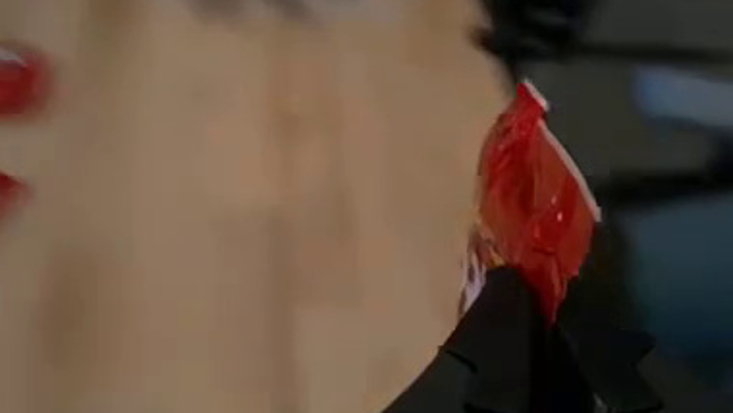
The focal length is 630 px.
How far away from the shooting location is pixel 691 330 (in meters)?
0.696

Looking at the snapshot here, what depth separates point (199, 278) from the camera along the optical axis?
41.7cm

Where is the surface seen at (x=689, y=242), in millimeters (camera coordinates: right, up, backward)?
(399, -45, -724)

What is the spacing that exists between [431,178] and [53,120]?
27.2 centimetres

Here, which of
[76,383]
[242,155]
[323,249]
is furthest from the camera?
[242,155]

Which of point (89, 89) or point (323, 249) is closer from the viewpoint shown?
point (323, 249)

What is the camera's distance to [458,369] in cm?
6.9

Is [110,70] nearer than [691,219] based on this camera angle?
Yes

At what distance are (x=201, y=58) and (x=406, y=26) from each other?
0.601ft

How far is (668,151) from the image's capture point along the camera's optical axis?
152.0cm

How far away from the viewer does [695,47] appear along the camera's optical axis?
1831 mm

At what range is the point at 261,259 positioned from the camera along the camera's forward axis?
1.408ft

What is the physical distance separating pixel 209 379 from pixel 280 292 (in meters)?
0.067

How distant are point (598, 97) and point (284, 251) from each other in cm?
139.9

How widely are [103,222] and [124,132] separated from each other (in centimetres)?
7.6

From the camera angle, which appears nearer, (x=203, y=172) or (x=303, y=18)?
(x=203, y=172)

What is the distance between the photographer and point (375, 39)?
56.2cm

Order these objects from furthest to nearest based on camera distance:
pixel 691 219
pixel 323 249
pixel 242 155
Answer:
1. pixel 691 219
2. pixel 242 155
3. pixel 323 249

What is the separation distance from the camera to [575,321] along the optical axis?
3.09 inches

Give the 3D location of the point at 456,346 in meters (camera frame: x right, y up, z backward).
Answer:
(0.011, -0.017, -0.074)

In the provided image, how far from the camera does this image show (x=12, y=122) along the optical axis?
0.467m

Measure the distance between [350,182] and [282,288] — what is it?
0.098 meters

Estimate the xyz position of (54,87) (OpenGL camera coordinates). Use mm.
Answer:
(-225, 87, -490)
